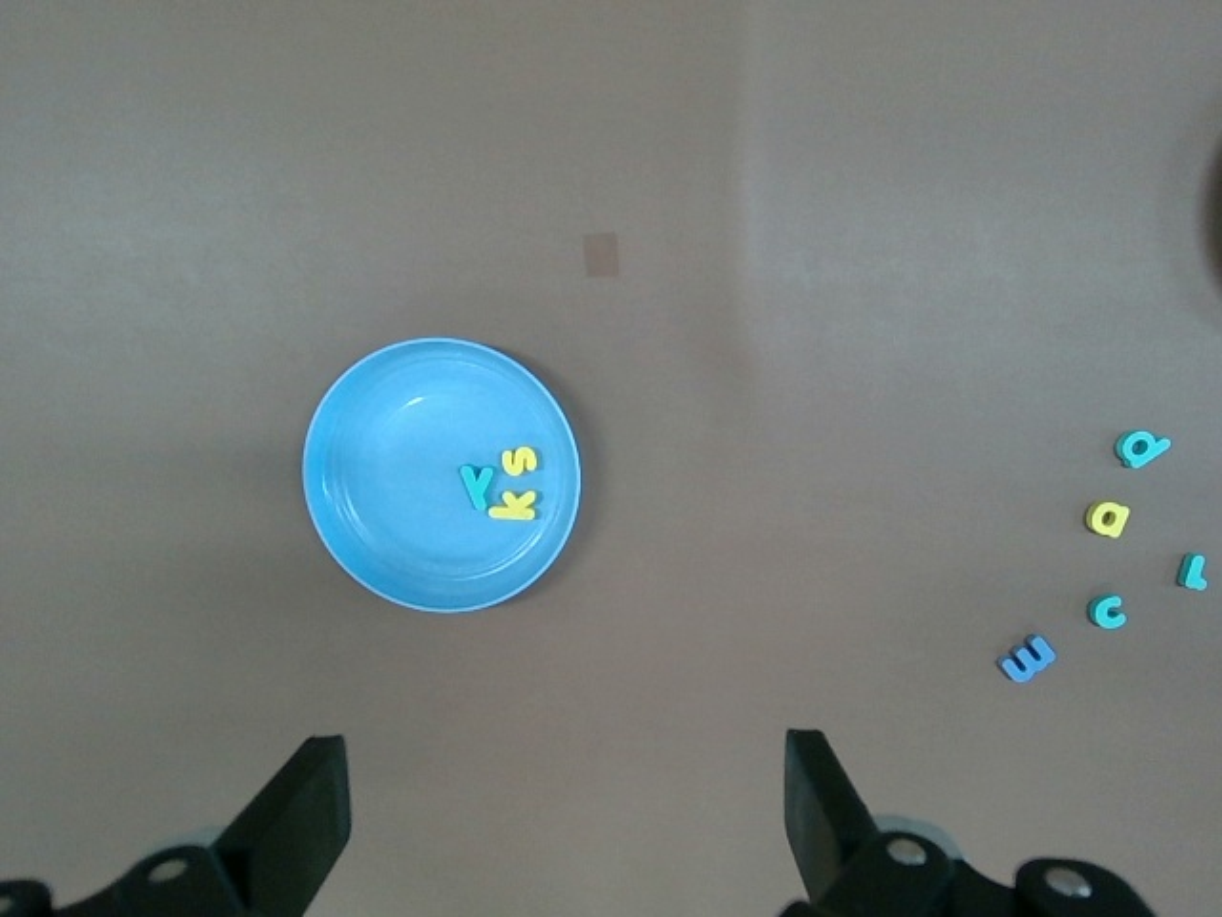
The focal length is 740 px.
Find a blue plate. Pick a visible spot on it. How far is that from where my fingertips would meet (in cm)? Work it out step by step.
Where the fingertips would meet: at (570, 746), depth ≈ 16.4 cm
Blue plate: at (422, 434), depth ≈ 54.3 cm
Ahead = object depth − fingertip depth = 54.3 − 16.4 = 37.9 cm
Right of the fingertips ≈ -13.2 cm
Down from the fingertips ≈ -8.6 cm
Straight-line distance = √(ahead² + right² + down²) = √(37.9² + (-13.2)² + (-8.6)²) = 41.0 cm
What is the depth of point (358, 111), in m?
0.513
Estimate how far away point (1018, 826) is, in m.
0.585
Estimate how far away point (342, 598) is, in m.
0.567
